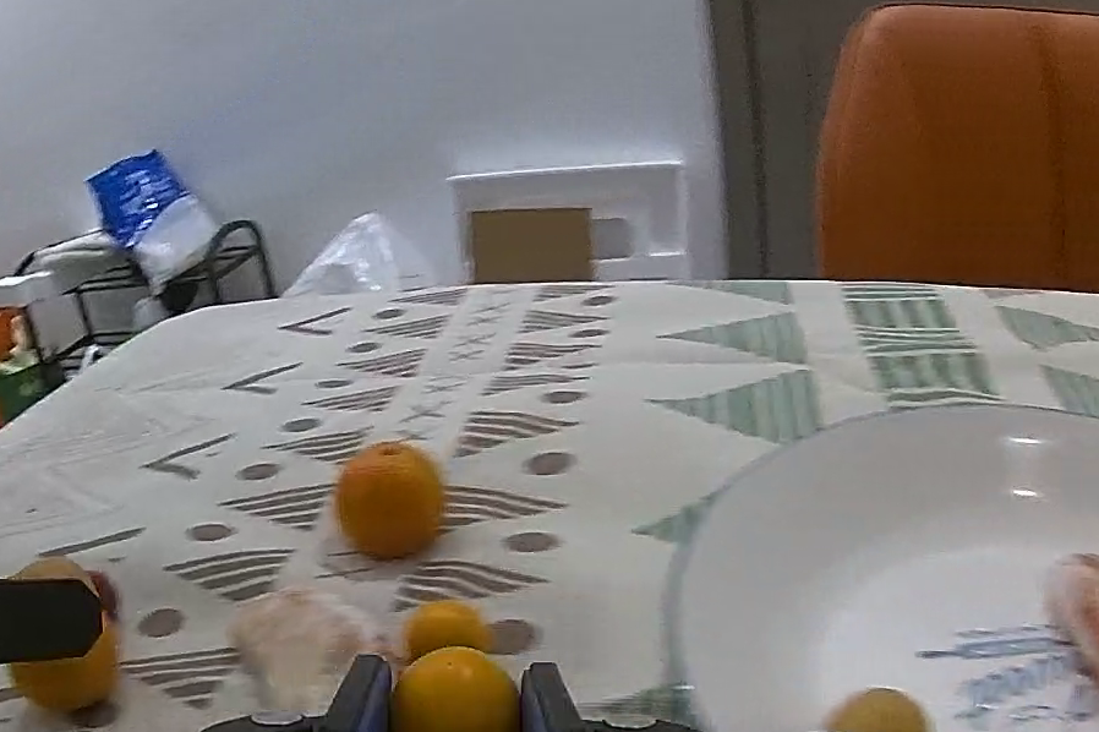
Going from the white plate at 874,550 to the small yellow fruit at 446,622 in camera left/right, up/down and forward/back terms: 133 millimeters to the left, 19 millimeters down and 4 millimeters back.
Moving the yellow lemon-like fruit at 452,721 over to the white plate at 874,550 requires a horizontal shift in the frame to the right.
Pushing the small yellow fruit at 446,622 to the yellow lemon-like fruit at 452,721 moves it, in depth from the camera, closer
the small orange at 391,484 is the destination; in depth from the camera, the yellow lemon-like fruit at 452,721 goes farther
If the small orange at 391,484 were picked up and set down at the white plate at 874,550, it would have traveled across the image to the right.
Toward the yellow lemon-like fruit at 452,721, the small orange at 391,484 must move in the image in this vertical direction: down.
